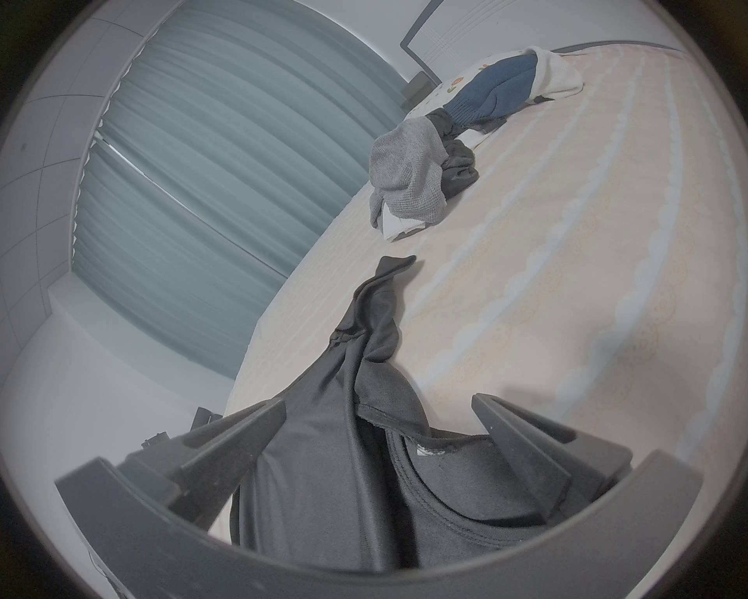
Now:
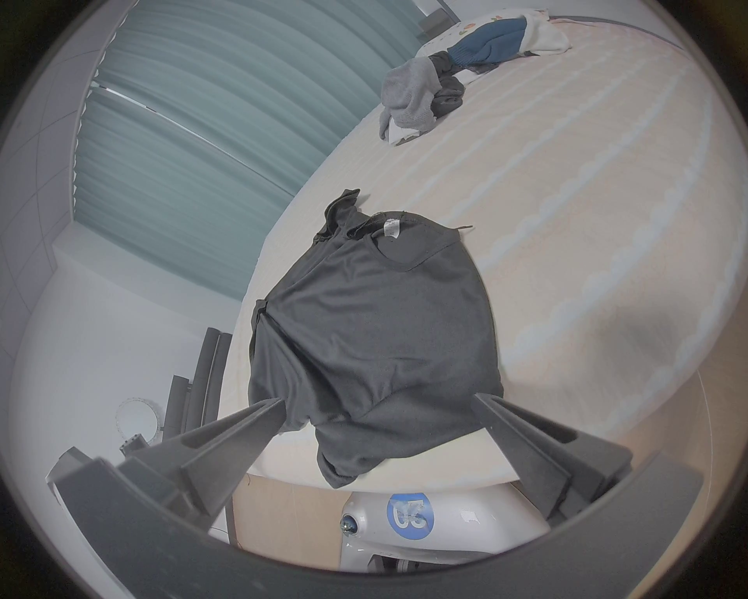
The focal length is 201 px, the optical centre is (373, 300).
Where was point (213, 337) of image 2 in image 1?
[203, 418]
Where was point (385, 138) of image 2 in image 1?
[378, 227]
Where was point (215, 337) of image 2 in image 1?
[205, 418]
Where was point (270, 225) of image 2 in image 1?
[264, 306]
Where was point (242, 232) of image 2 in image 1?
[235, 311]
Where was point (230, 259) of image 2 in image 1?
[223, 337]
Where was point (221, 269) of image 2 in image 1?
[213, 347]
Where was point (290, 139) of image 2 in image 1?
[282, 218]
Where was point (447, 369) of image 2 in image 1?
out of view
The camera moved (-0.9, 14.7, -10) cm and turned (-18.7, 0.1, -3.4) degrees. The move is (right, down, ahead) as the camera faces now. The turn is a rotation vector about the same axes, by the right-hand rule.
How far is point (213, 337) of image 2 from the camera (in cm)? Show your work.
In image 1: (203, 418)
Lens distortion: too large to triangulate
Depth: about 192.0 cm
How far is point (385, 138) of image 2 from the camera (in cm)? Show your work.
In image 1: (378, 227)
Lens distortion: too large to triangulate
Depth: about 45.1 cm
